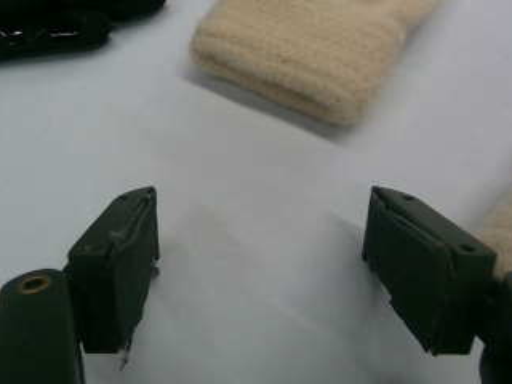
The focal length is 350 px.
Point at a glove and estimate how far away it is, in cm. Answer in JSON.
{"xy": [308, 52], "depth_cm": 12.4}
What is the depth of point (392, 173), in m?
0.12
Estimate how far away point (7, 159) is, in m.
0.13
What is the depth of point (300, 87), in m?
0.12
